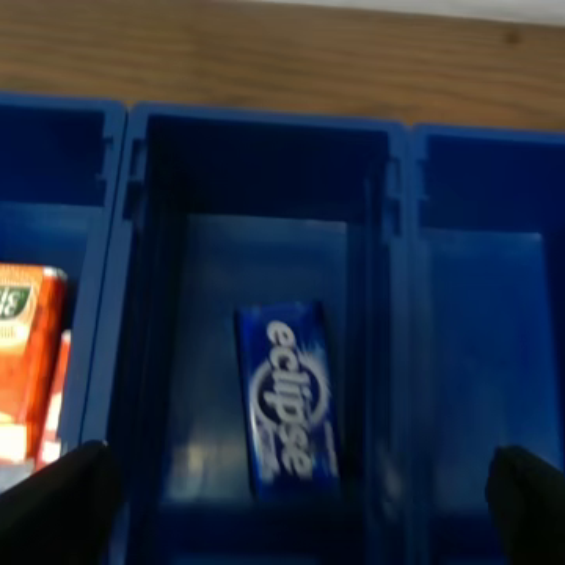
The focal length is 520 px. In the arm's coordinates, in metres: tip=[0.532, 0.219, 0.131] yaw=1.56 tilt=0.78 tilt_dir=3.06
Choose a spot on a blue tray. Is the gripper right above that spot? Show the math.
Blue tray: pixel (266, 124)
Spot straight below the gripper: (291, 440)
Gap right in the image: about -0.015 m
Gap up in the image: about 0.107 m
Image right, in the arm's axes = (cos(yaw), sin(yaw)) = (cos(1.56), sin(1.56)) = (0.011, 1.000)
Image up, in the arm's axes = (-sin(yaw), cos(yaw)) = (-1.000, 0.011)
Move = gap right * image right + gap up * image up = -0.015 * (0.011, 1.000) + 0.107 * (-1.000, 0.011) = (-0.107, -0.014) m
Goal = tip + move = (0.532, 0.219) + (-0.107, -0.014) = (0.425, 0.205) m
Length of the move = sqrt((-0.107)^2 + (-0.014)^2) = 0.108 m
Lined up (within 0.02 m)? 0.108 >= 0.02, so no
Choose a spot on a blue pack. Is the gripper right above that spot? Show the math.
Blue pack: pixel (286, 394)
Spot straight below the gripper: (291, 440)
Gap right in the image: about -0.003 m
Gap up in the image: about 0.018 m
Image right, in the arm's axes = (cos(yaw), sin(yaw)) = (cos(1.56), sin(1.56)) = (0.011, 1.000)
Image up, in the arm's axes = (-sin(yaw), cos(yaw)) = (-1.000, 0.011)
Move = gap right * image right + gap up * image up = -0.003 * (0.011, 1.000) + 0.018 * (-1.000, 0.011) = (-0.018, -0.003) m
Goal = tip + move = (0.532, 0.219) + (-0.018, -0.003) = (0.514, 0.216) m
Length of the move = sqrt((-0.018)^2 + (-0.003)^2) = 0.018 m
Lined up (within 0.02 m)? 0.018 < 0.02, so yes
